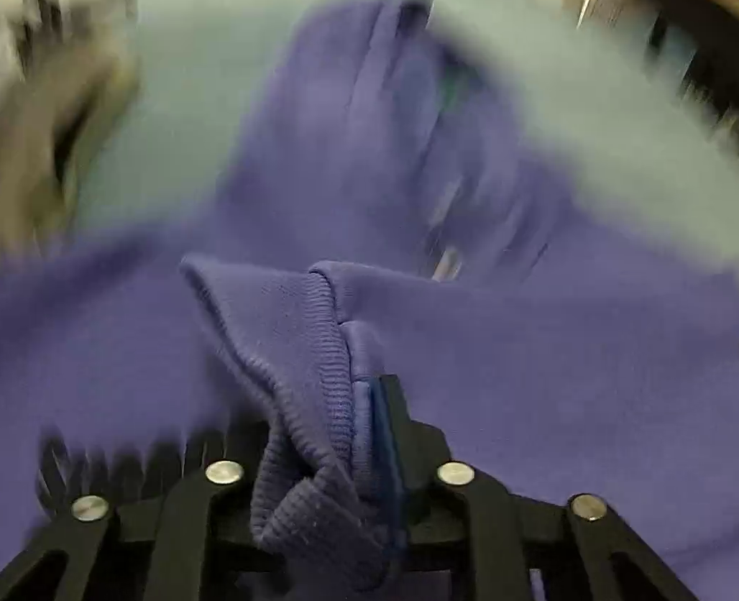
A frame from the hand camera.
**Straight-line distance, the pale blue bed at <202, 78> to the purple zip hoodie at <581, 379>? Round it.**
32 centimetres.

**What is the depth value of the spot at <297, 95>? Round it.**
24 centimetres.

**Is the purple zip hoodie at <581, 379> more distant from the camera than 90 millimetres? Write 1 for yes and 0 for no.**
1

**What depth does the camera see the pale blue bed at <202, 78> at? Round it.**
28 centimetres.

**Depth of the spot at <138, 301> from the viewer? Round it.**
17 centimetres.

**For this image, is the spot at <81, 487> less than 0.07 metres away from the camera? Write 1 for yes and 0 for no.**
0

